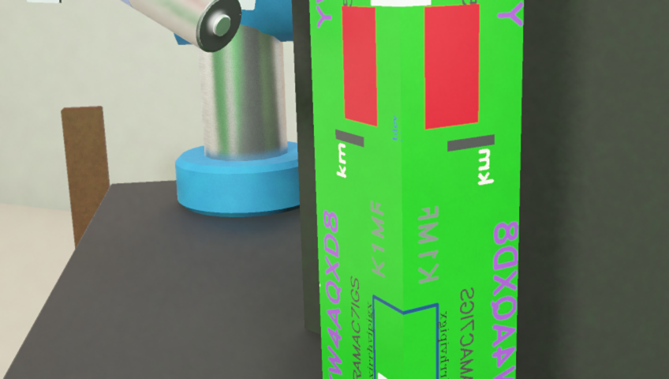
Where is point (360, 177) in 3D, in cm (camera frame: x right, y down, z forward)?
(0.7, -0.3, 24.0)

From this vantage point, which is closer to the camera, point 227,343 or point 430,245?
point 430,245

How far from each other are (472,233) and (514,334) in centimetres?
3.6

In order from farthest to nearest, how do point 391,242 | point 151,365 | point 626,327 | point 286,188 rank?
point 286,188 → point 151,365 → point 626,327 → point 391,242

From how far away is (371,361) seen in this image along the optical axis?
0.250 metres

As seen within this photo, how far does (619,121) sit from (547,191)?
0.121 ft

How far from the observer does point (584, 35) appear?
284 millimetres

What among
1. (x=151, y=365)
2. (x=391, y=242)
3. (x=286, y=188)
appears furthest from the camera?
(x=286, y=188)

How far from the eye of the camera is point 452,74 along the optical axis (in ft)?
0.734

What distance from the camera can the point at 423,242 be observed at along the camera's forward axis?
0.754 ft

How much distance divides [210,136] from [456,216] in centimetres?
40.4

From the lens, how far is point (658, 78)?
26.9 cm

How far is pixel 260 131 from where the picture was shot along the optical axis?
609mm

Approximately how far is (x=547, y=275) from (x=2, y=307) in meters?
2.813

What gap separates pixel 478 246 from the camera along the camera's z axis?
9.42 inches

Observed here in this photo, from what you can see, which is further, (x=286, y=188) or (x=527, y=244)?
(x=286, y=188)

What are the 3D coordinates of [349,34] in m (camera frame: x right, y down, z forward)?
(0.004, -0.041, 0.234)

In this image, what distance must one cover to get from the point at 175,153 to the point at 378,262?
11.511 ft

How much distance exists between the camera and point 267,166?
1.959 ft

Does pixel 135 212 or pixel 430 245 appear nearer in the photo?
pixel 430 245

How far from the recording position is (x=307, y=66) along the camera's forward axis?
0.378 m

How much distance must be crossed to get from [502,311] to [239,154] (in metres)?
0.384

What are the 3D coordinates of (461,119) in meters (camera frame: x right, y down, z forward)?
(0.032, -0.018, 0.228)
